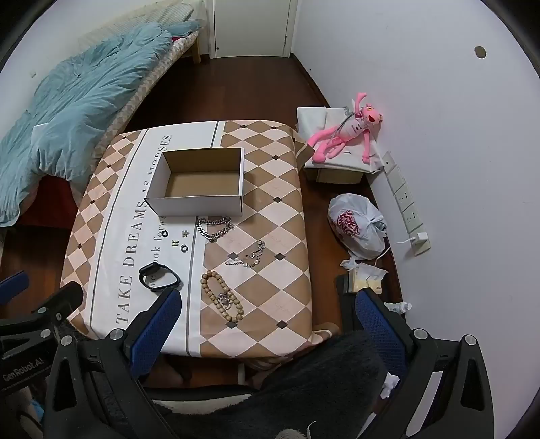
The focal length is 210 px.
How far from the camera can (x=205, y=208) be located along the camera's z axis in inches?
14.78

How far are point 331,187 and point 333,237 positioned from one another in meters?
0.274

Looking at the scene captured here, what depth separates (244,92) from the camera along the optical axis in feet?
4.505

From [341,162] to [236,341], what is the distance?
2.590 ft

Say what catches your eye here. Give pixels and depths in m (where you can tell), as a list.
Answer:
- thin silver bracelet (248, 258)
- pink plush toy (347, 134): 0.840 m

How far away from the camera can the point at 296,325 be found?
0.324m

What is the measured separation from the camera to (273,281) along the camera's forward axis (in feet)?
1.166

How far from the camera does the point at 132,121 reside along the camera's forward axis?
3.874ft

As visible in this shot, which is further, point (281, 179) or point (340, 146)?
point (340, 146)

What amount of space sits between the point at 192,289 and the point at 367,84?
110.4 cm

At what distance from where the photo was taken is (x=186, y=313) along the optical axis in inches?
12.52

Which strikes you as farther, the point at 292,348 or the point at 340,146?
the point at 340,146

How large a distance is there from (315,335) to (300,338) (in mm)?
39

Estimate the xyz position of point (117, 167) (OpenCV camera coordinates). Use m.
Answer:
(-0.412, -0.170, 0.441)

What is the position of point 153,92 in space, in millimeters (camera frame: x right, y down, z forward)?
(-1054, -1264, 1381)

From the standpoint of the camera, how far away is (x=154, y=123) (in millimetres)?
1168

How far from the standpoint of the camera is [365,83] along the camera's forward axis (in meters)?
0.767

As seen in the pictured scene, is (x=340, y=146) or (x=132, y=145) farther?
(x=340, y=146)
